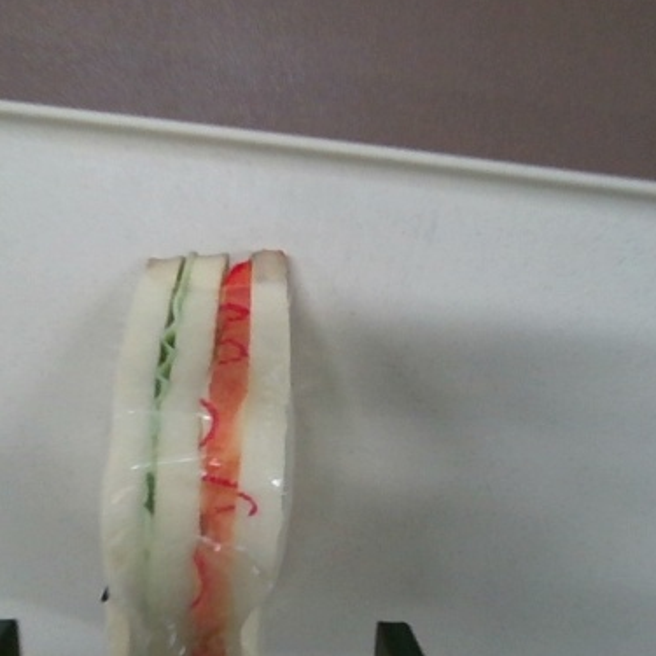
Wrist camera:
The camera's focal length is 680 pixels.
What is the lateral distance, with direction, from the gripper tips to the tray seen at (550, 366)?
From here, 11 centimeters right.
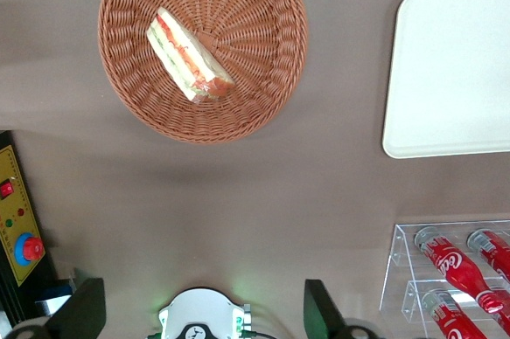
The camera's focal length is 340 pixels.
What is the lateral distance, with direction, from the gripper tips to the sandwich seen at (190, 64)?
From here, 4 centimeters left.
